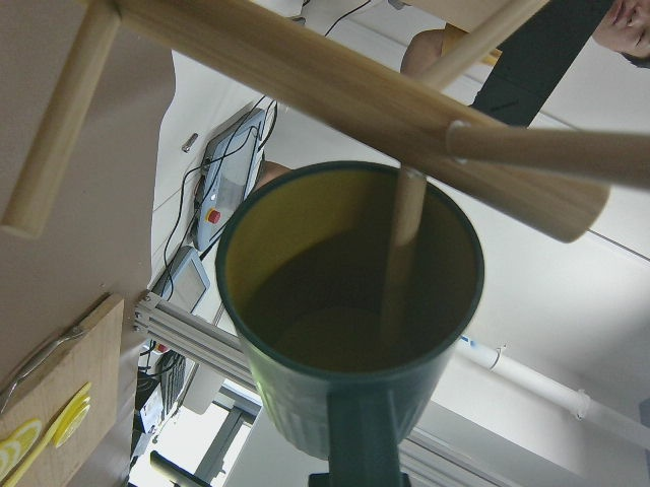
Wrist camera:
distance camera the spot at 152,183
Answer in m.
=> about 0.523 m
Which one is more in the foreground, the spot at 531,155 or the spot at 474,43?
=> the spot at 531,155
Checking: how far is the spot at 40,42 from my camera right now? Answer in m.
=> about 0.290 m
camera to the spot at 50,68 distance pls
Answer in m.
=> about 0.307 m
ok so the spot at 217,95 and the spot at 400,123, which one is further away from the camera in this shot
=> the spot at 217,95
